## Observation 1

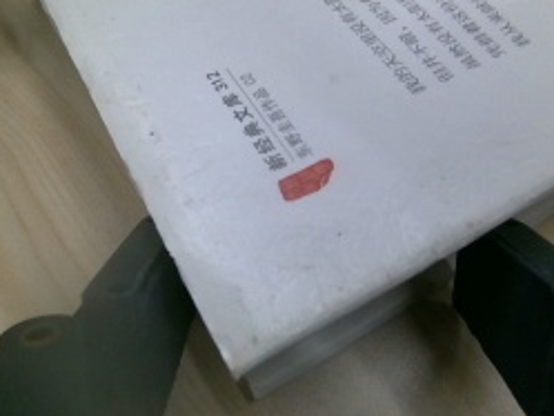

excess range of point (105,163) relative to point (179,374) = 0.027 metres
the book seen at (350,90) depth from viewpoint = 0.084 metres
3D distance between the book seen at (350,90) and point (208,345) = 0.056 metres
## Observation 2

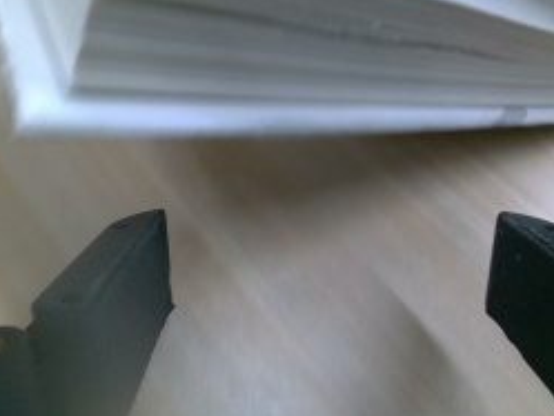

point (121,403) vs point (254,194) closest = point (121,403)
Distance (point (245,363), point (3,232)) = 0.063 metres
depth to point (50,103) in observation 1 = 0.138 metres
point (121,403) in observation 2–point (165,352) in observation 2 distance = 0.032 metres
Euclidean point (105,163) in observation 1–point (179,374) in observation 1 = 0.059 metres
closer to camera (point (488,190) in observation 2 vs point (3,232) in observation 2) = point (3,232) in observation 2
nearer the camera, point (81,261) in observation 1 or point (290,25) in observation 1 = point (290,25) in observation 1
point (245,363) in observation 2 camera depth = 0.105 metres
